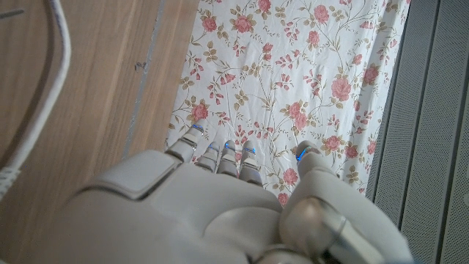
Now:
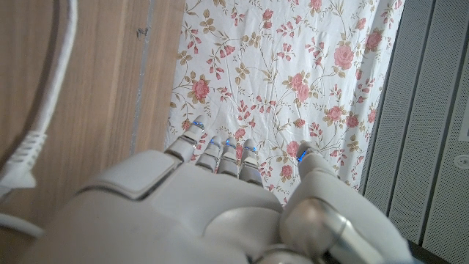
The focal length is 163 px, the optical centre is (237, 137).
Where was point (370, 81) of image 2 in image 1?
[368, 112]
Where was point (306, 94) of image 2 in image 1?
[304, 122]
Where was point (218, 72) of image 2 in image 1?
[217, 98]
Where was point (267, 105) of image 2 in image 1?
[264, 132]
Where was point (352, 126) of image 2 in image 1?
[352, 156]
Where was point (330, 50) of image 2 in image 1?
[328, 82]
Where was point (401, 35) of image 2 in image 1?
[400, 72]
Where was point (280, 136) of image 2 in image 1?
[277, 163]
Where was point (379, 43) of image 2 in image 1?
[376, 78]
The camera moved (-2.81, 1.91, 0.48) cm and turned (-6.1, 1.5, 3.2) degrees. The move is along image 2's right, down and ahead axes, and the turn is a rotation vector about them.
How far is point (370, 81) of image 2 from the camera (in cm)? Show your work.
Match in image 1: (368, 112)
Lens distortion: small
Without the rotation = (368, 112) rotated by (6.1, -1.5, -3.2) degrees = (362, 87)
Disparity in x = 362 − 370 = -8 px, too small to triangulate
Estimated depth ≈ 67.8 cm
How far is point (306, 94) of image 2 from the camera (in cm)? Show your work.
Match in image 1: (304, 122)
Lens distortion: small
Without the rotation = (304, 122) rotated by (6.1, -1.5, -3.2) degrees = (299, 101)
Disparity in x = 299 − 306 = -7 px, too small to triangulate
Estimated depth ≈ 64.0 cm
